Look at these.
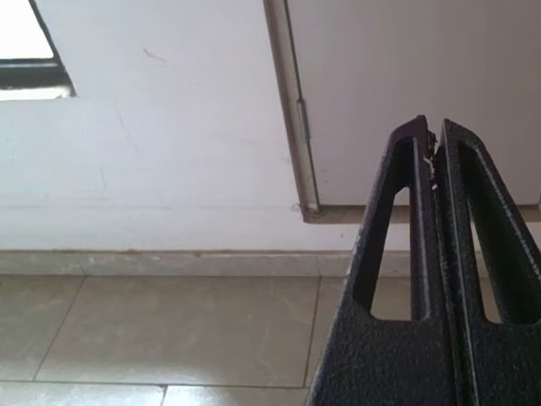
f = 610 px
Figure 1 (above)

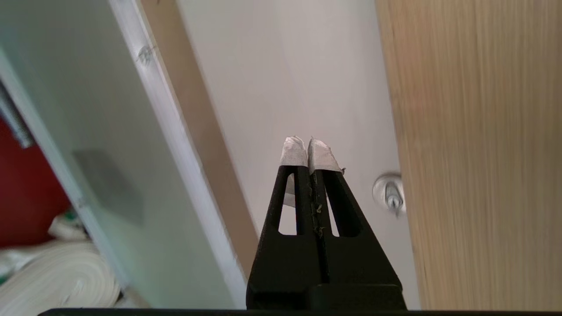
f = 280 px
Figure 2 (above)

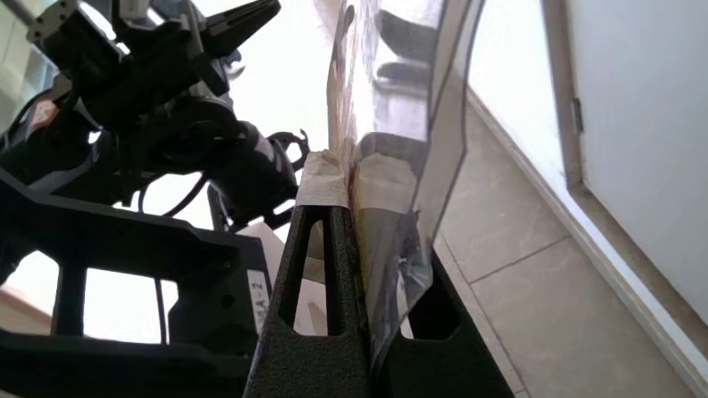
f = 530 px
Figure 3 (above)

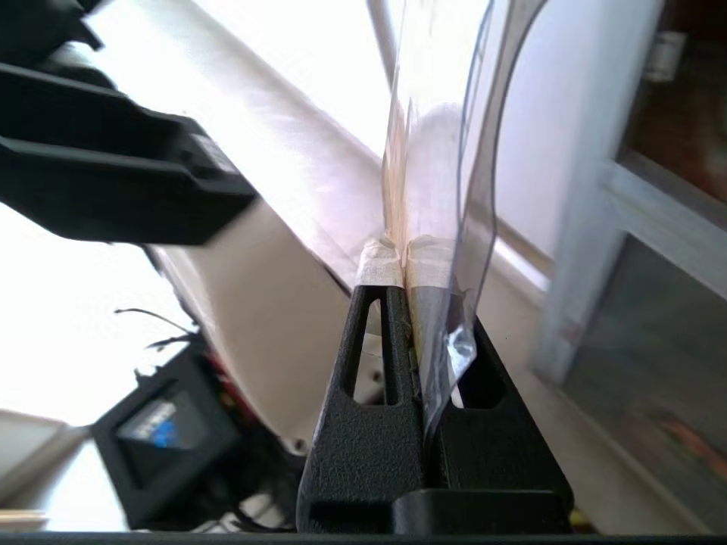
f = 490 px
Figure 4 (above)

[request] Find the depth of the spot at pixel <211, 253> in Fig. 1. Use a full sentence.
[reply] Relative to the camera, the spot at pixel <211, 253> in Fig. 1 sits at a depth of 1.58 m.
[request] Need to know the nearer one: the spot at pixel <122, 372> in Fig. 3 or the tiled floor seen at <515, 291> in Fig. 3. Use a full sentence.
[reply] In the comparison between the spot at pixel <122, 372> in Fig. 3 and the tiled floor seen at <515, 291> in Fig. 3, the closer to the camera is the spot at pixel <122, 372> in Fig. 3.
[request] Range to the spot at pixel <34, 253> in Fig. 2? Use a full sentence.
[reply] The spot at pixel <34, 253> in Fig. 2 is at a depth of 0.58 m.
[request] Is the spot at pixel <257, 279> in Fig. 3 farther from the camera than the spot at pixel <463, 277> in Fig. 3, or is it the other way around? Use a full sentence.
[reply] Comparing the spot at pixel <257, 279> in Fig. 3 with the spot at pixel <463, 277> in Fig. 3, the object at greater depth is the spot at pixel <463, 277> in Fig. 3.
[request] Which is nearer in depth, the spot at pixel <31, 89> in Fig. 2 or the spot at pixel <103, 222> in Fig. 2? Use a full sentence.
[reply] Of the spot at pixel <31, 89> in Fig. 2 and the spot at pixel <103, 222> in Fig. 2, nearest the camera position is the spot at pixel <31, 89> in Fig. 2.
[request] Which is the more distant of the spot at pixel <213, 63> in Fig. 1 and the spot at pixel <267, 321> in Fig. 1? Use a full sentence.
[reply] Between the spot at pixel <267, 321> in Fig. 1 and the spot at pixel <213, 63> in Fig. 1, the one that lies farther from the camera is the spot at pixel <267, 321> in Fig. 1.
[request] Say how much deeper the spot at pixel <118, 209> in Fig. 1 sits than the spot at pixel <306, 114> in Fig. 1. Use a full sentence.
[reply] From the camera, the spot at pixel <118, 209> in Fig. 1 is more distant than the spot at pixel <306, 114> in Fig. 1 by 0.29 m.
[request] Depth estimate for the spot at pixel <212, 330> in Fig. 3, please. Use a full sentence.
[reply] Measured from the camera, the spot at pixel <212, 330> in Fig. 3 is 0.25 m away.
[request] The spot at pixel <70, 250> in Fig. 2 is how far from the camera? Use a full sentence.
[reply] The image puts the spot at pixel <70, 250> in Fig. 2 at a depth of 0.62 m.
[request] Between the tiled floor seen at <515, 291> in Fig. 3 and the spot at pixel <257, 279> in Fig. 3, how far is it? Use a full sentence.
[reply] distance from the spot at pixel <257, 279> in Fig. 3 to the tiled floor seen at <515, 291> in Fig. 3 is roughly 1.28 m
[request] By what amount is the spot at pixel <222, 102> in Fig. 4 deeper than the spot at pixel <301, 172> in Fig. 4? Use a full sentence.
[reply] Compared with the spot at pixel <301, 172> in Fig. 4, the spot at pixel <222, 102> in Fig. 4 is farther from the lens by 0.36 m.
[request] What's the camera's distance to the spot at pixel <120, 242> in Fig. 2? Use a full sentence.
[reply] The z-distance from the camera to the spot at pixel <120, 242> in Fig. 2 is 0.60 m.
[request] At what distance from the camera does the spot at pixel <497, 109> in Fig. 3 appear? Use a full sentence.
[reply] The camera is separated from the spot at pixel <497, 109> in Fig. 3 by 1.64 m.
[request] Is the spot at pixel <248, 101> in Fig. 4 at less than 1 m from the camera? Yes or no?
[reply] No
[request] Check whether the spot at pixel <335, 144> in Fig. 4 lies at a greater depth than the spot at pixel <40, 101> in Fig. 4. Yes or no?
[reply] Yes
